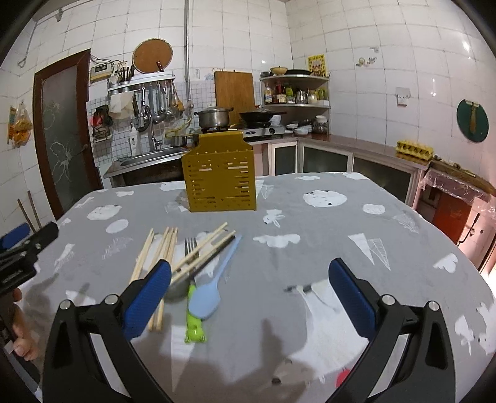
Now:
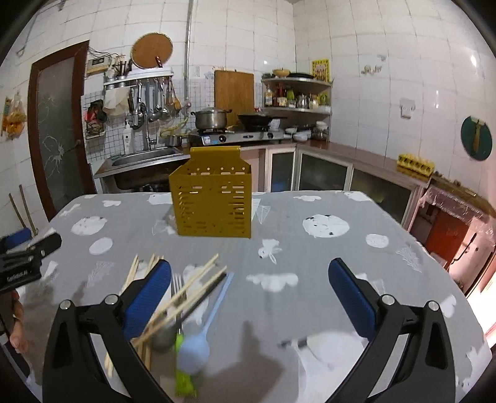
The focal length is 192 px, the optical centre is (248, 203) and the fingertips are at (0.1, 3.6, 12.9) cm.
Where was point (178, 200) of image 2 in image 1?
[189, 179]
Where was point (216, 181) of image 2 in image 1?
[222, 159]
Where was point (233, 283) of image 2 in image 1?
[241, 243]
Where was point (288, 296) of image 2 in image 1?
[291, 251]
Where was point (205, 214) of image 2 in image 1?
[214, 191]
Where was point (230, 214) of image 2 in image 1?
[236, 188]
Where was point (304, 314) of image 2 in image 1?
[307, 265]
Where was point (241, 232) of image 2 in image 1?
[247, 204]
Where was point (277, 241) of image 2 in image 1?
[280, 211]
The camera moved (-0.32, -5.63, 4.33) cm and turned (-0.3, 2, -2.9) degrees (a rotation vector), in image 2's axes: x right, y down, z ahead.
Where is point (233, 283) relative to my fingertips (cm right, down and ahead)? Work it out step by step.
Same point in image 1: (241, 243)
Lens distortion: too large to triangulate
Depth by eye: about 26.9 cm
Right of the camera: about -2.3 cm
Down from the camera: about 12.0 cm
Offset = (right, down, depth) - fingertips = (-2.3, 12.0, 26.9) - (0.1, 3.6, 12.9) = (-2.4, 8.4, 14.0) cm
Is that point where the fingertips would close? no
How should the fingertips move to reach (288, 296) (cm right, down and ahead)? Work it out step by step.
Same point in image 1: (291, 251)
Lens distortion: too large to triangulate
Depth by eye: about 24.5 cm
Right of the camera: about 5.6 cm
Down from the camera: about 13.2 cm
Offset = (right, down, depth) - fingertips = (5.6, 13.2, 24.5) - (0.1, 3.6, 12.9) = (5.5, 9.6, 11.6) cm
Is that point where the fingertips would close? no
